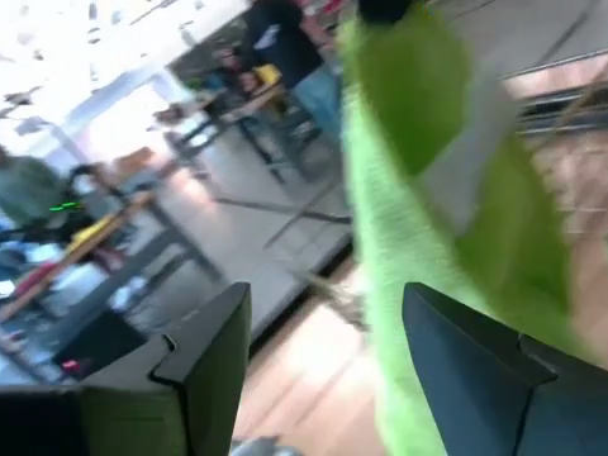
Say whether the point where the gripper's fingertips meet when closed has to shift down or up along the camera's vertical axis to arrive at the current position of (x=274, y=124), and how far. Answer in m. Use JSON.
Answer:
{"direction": "up", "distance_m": 0.888}

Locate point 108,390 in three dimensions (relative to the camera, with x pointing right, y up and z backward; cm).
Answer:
(-1.9, -1.6, -3.8)

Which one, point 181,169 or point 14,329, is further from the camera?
point 181,169

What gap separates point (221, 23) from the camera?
3.893 metres

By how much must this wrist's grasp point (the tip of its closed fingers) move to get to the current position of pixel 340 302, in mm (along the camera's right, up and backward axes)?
(35, -68, -380)

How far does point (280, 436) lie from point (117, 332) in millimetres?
2683

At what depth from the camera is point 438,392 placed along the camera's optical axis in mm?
86

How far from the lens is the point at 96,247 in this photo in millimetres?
2883

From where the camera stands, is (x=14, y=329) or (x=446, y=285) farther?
(x=14, y=329)

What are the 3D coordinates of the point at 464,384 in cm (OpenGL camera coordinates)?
(3.0, -2.9, -7.6)

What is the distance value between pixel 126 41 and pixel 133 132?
796mm

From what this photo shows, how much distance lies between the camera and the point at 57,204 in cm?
298.2

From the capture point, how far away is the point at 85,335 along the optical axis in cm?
259.4

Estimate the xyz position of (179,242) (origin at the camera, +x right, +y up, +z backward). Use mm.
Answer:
(-944, -111, -3081)

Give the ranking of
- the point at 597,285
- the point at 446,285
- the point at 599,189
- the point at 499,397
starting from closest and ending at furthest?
the point at 499,397 → the point at 446,285 → the point at 597,285 → the point at 599,189

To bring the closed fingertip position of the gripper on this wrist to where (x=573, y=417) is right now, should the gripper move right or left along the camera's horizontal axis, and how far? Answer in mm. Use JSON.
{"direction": "right", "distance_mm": 26}

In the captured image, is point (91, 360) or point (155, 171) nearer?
point (91, 360)

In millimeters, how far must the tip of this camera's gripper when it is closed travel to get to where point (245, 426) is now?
366

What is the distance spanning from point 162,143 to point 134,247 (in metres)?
1.259

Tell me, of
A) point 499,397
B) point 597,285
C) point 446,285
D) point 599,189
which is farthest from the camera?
point 599,189

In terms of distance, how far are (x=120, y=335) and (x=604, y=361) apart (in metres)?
2.910

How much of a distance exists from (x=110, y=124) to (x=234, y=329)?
404.2 centimetres

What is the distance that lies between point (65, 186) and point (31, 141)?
656 millimetres

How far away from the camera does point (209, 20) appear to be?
3.856m

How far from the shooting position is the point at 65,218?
298.2cm

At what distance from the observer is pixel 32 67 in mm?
3352

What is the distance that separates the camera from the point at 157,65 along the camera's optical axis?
3728 mm
